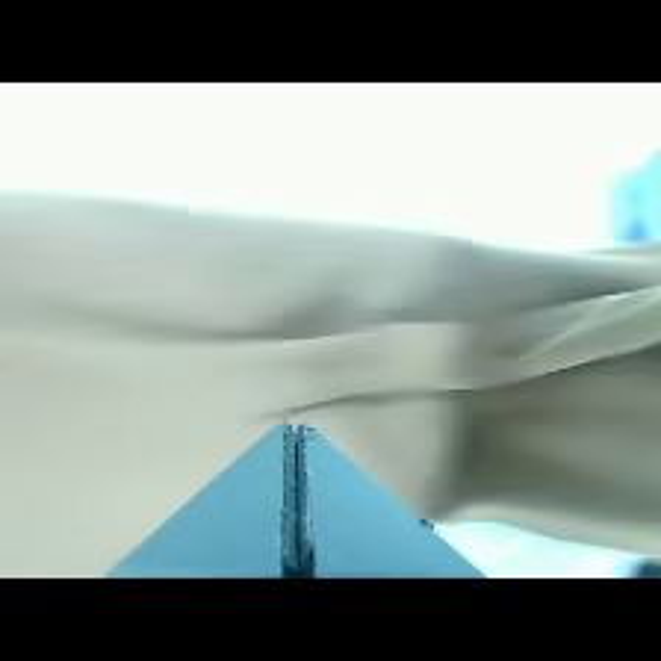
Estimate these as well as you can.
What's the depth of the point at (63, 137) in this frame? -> 0.271 m
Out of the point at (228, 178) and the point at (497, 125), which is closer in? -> The point at (228, 178)
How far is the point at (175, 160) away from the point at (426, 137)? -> 0.151 m
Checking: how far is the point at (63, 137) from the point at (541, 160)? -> 0.300 m
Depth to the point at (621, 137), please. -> 0.498 m
